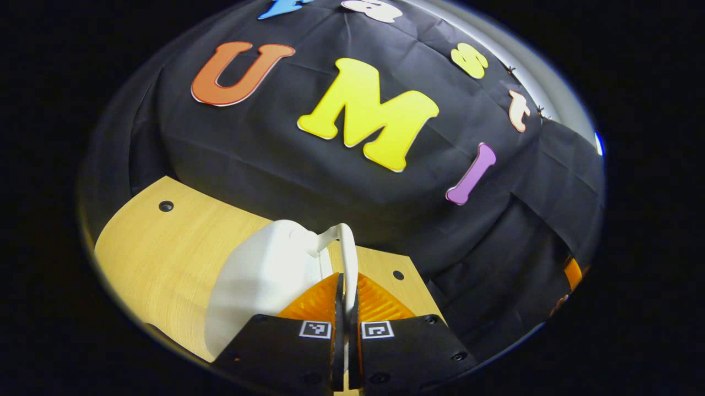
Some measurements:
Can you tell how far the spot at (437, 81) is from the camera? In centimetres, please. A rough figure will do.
35
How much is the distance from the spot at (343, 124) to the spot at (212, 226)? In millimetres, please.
458
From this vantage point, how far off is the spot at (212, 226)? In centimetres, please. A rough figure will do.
35
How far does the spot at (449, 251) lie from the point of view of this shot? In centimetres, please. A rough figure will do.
66
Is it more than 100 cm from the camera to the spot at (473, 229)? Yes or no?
No
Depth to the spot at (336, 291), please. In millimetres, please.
104
